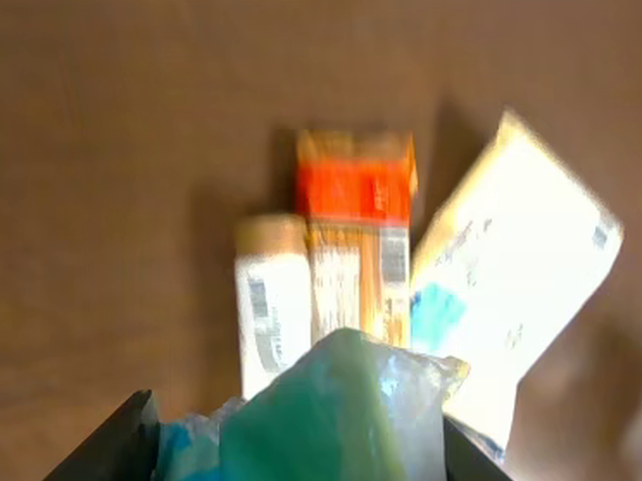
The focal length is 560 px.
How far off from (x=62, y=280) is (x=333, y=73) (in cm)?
25.1

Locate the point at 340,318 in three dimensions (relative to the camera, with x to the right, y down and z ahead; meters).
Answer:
(0.012, 0.052, 0.381)

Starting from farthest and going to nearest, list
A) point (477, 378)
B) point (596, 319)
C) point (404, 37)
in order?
point (596, 319)
point (404, 37)
point (477, 378)

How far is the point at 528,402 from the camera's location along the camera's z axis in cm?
46.9

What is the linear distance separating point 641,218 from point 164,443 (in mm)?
543

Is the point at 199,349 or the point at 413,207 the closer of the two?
the point at 199,349

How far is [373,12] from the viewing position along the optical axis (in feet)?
1.487

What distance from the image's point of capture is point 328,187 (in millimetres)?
390

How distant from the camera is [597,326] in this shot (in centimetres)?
50.0

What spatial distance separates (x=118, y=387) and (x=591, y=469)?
38.7 cm

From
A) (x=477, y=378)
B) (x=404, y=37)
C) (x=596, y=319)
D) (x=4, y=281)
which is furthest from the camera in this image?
(x=596, y=319)

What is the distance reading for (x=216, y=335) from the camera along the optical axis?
388 mm

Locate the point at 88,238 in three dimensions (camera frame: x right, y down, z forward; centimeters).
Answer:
(-15.6, -0.1, 36.5)

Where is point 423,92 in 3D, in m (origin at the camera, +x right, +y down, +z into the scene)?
(0.083, -0.122, 0.463)

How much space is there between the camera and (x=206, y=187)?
39.5cm

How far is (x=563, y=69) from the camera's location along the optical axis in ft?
1.688

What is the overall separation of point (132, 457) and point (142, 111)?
344mm

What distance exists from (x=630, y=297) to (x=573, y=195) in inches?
5.37

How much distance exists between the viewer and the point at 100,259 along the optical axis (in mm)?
367

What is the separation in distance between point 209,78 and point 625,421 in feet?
1.467

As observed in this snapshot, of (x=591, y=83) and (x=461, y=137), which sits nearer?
(x=461, y=137)

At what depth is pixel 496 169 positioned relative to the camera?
17.19 inches

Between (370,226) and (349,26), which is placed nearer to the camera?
(370,226)
